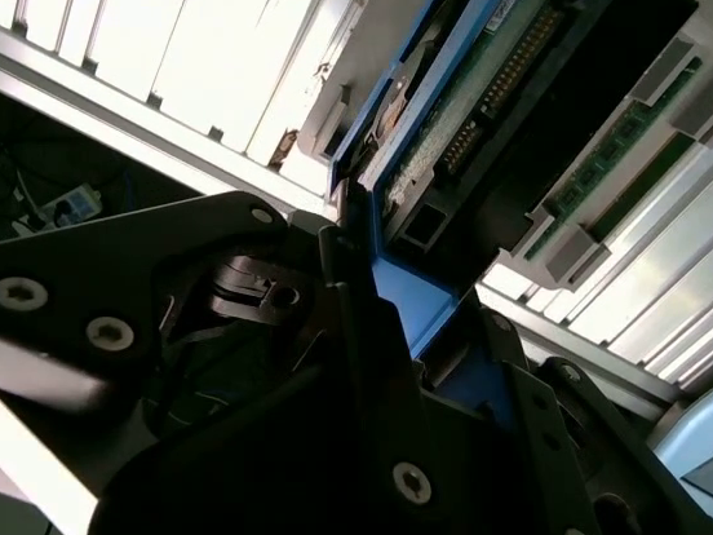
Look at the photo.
Tell me how far it is between pixel (22,482) and pixel (660,471). [inches] Return JSON. Answer: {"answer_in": 4.3}
What depth would a depth sensor at the camera report for pixel (274,76) in inches? Return JSON. Answer: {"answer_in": 11.6}
As seen in the photo, which lies farther from the camera: pixel (590,166) or pixel (660,471)? Return JSON. Answer: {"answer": "pixel (590,166)"}
